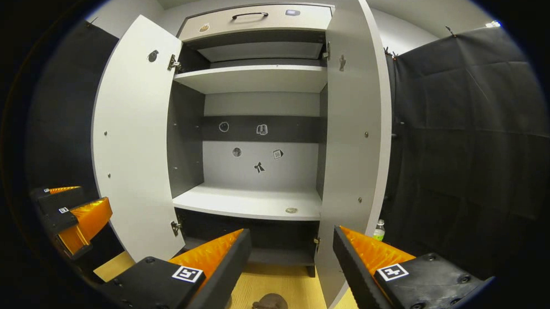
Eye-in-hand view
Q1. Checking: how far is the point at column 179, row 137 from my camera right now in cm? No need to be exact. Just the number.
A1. 55

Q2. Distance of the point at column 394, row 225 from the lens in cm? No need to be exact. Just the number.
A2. 93

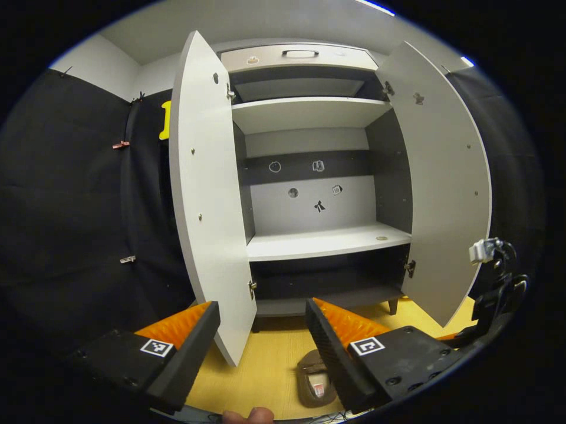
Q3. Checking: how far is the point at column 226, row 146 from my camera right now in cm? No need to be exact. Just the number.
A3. 38

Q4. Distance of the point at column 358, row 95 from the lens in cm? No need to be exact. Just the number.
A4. 61

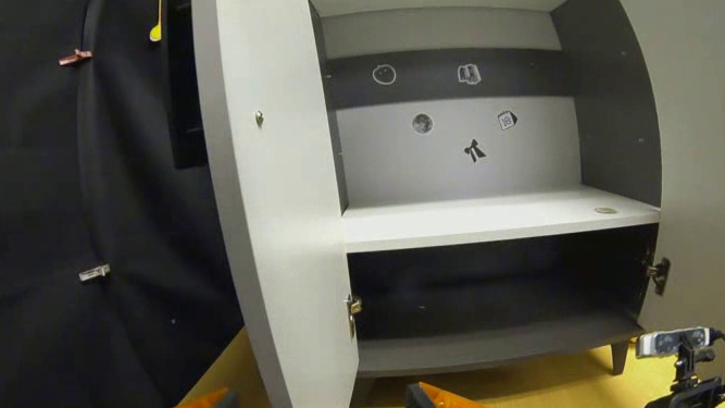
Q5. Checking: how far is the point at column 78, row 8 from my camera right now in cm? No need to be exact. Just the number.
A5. 67

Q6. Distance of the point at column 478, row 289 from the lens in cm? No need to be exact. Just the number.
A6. 62

